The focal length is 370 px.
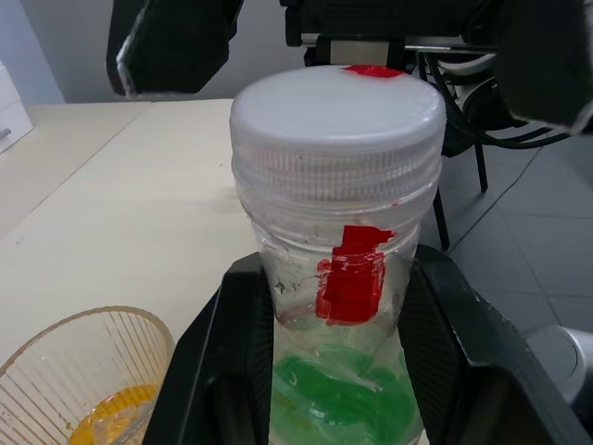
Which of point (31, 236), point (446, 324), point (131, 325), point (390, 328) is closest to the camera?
point (446, 324)

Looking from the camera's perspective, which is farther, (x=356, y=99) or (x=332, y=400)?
(x=332, y=400)

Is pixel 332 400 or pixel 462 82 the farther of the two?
pixel 462 82

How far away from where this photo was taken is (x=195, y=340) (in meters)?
0.063

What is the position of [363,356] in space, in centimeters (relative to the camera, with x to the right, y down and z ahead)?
(1.6, 3.0, 8.1)

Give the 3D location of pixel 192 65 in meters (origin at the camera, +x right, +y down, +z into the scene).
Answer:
(-0.021, -0.033, 0.077)

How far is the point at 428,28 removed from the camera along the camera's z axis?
0.104 metres

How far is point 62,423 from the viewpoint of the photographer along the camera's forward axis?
0.531 feet

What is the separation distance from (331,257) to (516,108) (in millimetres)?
55

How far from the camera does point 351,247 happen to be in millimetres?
59

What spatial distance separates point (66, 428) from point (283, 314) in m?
0.151

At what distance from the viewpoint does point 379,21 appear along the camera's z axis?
10.7 cm

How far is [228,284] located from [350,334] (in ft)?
0.088

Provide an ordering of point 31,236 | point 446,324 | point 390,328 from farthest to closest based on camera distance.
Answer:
point 31,236 → point 390,328 → point 446,324

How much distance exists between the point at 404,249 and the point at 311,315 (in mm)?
22

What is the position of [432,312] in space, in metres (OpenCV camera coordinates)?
(0.025, 0.016, 0.064)

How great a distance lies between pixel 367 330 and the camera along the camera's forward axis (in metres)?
0.075

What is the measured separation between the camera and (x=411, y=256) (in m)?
0.071

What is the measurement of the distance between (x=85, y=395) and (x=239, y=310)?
15.7 cm

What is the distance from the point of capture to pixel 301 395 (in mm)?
90

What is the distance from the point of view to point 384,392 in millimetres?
88

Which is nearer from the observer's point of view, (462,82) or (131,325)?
(131,325)

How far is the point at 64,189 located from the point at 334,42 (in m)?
0.426
